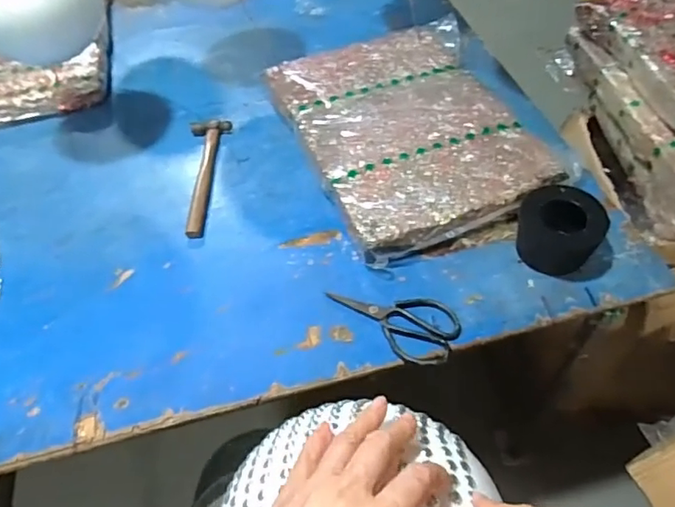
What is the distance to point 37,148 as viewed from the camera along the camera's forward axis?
105.0 cm

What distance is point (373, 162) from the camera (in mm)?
894

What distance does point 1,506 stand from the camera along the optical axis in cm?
123.9

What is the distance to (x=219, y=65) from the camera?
1.220 metres

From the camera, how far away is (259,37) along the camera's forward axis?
129.5 centimetres

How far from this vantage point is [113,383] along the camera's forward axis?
72.1 cm

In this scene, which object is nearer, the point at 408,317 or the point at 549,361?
the point at 408,317

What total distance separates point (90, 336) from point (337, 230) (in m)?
0.393

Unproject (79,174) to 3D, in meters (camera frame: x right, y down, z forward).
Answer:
(-0.470, -0.144, 1.003)

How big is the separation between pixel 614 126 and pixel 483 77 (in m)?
0.261

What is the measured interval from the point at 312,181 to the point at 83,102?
20.85 inches

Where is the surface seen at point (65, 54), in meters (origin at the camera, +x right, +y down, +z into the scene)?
(-0.416, -0.305, 0.844)

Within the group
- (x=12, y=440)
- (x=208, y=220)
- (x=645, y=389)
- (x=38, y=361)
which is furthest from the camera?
(x=645, y=389)

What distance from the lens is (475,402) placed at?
1247 mm

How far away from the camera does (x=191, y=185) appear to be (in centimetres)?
94.6

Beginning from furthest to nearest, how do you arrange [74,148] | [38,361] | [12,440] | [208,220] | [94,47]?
[94,47] → [74,148] → [208,220] → [38,361] → [12,440]

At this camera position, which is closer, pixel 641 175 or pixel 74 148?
pixel 641 175

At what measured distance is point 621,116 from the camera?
980mm

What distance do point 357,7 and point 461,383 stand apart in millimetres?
927

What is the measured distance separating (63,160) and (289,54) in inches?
21.07

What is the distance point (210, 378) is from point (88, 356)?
7.07 inches

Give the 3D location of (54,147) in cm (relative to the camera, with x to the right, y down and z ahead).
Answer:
(-54.1, -20.3, 105.3)
